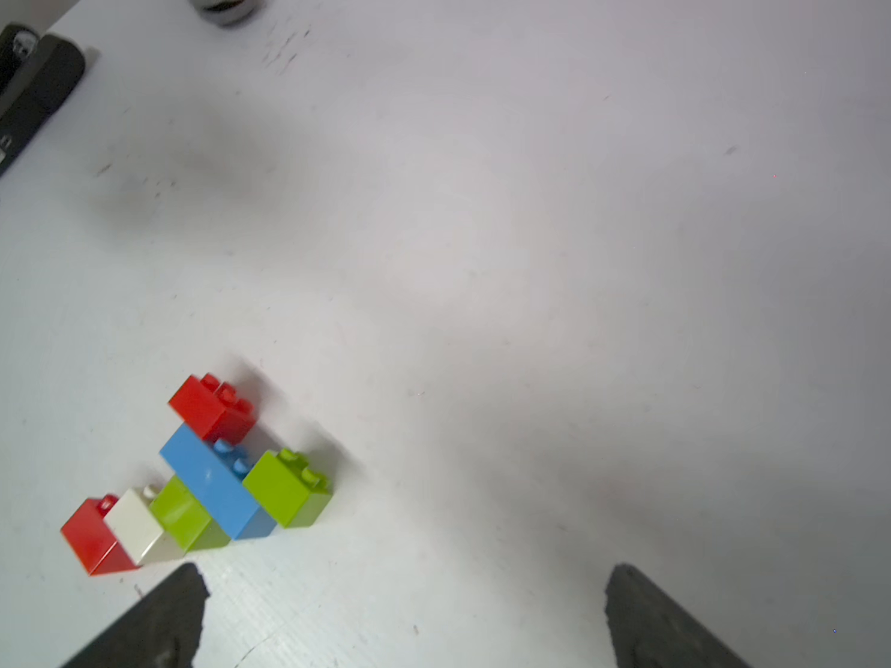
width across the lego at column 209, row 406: 4.2 cm
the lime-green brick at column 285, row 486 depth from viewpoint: 19.2 cm
